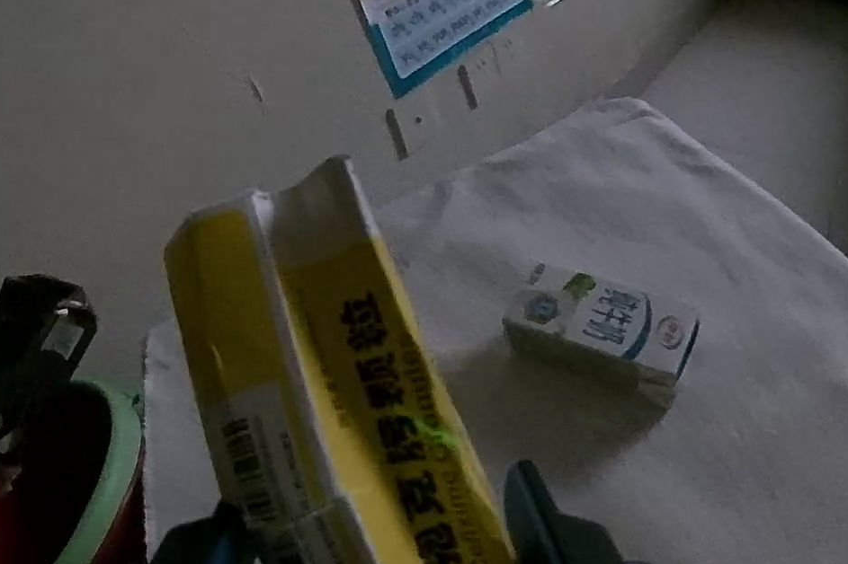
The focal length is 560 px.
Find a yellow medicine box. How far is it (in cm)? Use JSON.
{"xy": [355, 453], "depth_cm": 9.6}
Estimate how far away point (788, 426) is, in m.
0.247
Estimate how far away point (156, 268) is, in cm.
63.1
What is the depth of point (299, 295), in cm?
10.3
